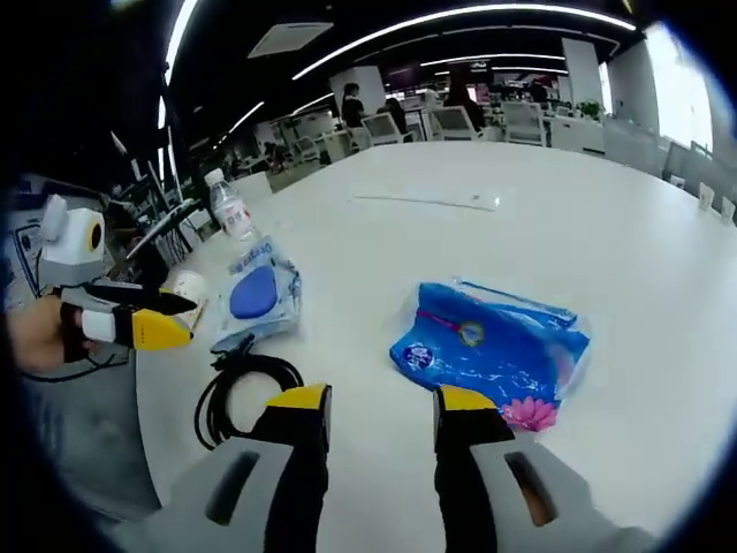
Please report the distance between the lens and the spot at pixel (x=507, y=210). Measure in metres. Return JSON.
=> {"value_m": 0.314}
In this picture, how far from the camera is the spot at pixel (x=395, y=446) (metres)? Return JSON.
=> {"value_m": 0.129}
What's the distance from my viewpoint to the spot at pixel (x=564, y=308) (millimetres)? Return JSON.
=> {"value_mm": 167}
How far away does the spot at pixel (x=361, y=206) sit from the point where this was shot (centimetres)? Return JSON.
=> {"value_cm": 44.6}
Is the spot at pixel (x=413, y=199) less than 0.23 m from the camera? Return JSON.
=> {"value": false}
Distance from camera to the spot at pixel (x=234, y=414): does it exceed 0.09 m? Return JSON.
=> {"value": true}
